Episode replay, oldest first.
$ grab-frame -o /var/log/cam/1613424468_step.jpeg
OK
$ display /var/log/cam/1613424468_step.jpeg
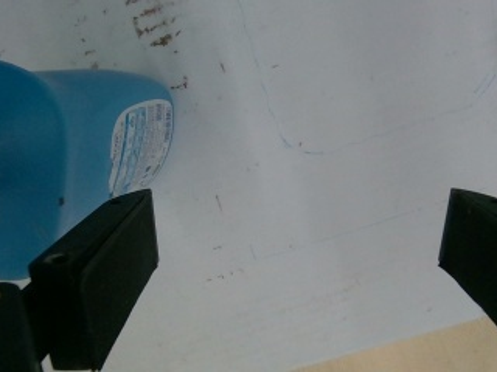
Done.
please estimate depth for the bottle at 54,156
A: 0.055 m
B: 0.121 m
B: 0.121 m
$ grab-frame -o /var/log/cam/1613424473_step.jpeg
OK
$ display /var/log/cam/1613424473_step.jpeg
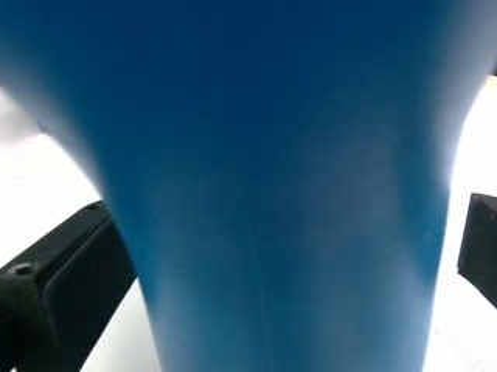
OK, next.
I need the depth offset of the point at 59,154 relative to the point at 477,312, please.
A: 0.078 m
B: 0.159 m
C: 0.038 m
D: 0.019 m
B: 0.159 m
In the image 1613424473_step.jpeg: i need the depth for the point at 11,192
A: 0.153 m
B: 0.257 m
B: 0.257 m
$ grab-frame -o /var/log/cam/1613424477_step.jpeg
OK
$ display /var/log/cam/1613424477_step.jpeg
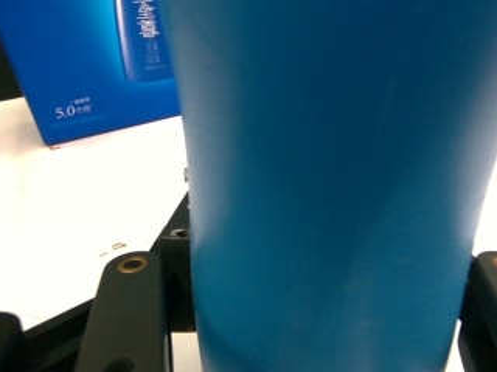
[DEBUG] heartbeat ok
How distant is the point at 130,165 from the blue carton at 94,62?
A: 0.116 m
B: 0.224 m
A: 0.116 m
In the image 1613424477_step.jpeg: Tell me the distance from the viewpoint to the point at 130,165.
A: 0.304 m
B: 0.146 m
A: 0.304 m
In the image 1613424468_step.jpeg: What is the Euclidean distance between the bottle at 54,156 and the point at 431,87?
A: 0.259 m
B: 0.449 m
A: 0.259 m
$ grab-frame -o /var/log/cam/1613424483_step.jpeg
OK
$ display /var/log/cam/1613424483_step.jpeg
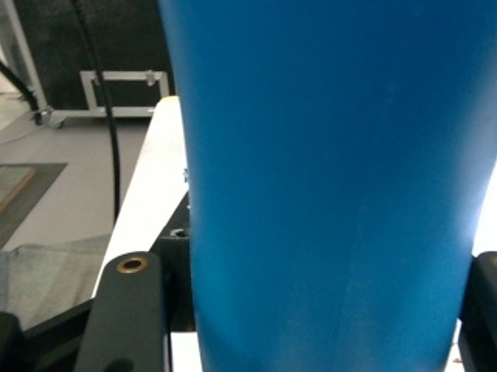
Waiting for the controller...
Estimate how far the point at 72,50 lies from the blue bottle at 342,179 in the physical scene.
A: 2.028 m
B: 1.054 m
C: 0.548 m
A: 2.028 m
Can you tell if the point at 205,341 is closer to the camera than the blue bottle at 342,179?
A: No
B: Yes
A: No
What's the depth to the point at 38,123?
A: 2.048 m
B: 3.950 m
A: 2.048 m
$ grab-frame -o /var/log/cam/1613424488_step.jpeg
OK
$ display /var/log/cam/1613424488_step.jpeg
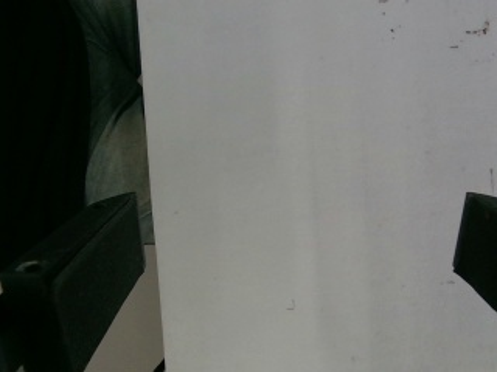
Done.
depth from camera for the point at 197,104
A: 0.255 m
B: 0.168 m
A: 0.255 m
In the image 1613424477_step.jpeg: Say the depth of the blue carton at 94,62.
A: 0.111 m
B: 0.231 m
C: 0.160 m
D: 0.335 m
D: 0.335 m
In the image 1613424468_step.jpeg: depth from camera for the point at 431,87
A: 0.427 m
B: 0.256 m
B: 0.256 m
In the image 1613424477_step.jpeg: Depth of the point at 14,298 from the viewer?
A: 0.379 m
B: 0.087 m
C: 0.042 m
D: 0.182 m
D: 0.182 m
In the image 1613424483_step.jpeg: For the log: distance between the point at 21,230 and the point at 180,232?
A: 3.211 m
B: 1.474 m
B: 1.474 m
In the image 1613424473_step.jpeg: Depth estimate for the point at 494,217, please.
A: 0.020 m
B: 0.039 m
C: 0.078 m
C: 0.078 m
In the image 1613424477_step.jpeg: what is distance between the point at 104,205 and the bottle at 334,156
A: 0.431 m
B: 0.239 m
B: 0.239 m
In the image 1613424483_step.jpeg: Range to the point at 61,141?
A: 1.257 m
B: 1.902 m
B: 1.902 m
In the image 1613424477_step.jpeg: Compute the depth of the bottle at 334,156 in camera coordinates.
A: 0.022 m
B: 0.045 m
B: 0.045 m
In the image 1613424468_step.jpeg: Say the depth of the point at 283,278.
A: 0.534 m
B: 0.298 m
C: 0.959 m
B: 0.298 m
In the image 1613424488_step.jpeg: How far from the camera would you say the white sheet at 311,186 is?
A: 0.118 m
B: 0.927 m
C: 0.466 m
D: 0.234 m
D: 0.234 m
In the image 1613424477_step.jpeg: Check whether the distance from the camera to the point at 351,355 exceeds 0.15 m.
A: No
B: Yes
A: No
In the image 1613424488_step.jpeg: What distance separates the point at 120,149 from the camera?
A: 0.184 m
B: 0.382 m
B: 0.382 m
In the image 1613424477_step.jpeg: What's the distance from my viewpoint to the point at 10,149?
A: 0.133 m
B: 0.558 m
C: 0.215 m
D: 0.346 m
D: 0.346 m
